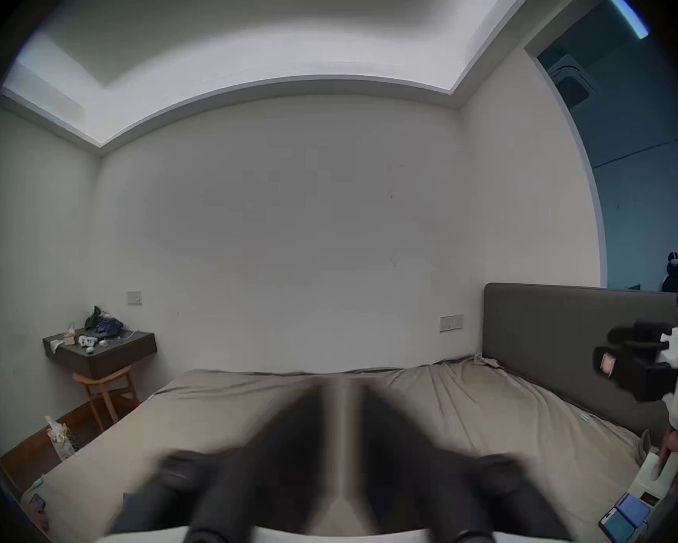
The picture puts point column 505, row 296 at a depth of 1.05 m.
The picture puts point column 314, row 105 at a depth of 1.27 m.
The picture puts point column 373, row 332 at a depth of 1.27 m.
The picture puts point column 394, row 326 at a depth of 1.28 m.
